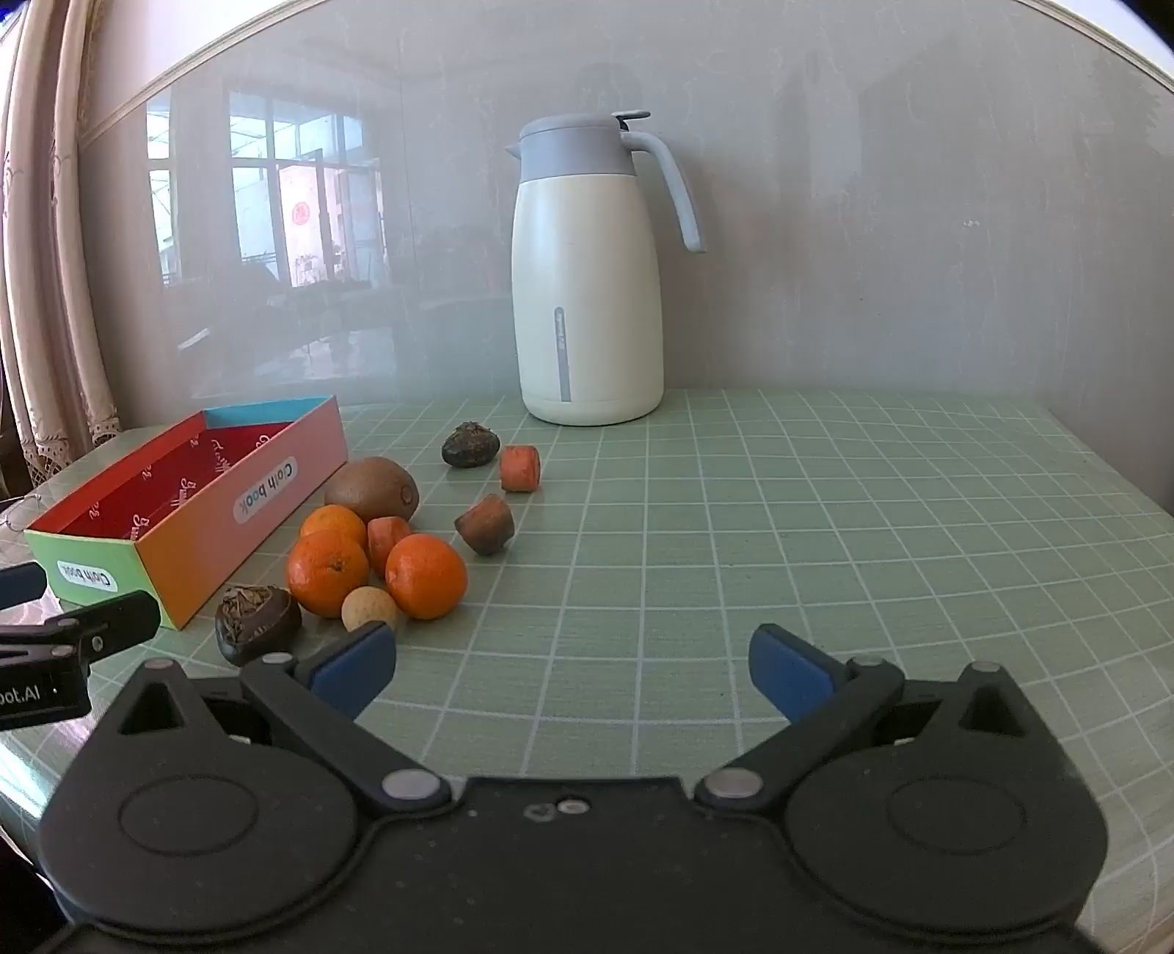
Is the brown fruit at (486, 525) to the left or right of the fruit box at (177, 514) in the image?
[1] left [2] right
[2]

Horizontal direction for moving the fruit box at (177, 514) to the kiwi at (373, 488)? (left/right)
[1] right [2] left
[1]

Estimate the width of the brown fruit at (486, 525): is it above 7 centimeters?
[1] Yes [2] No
[2]

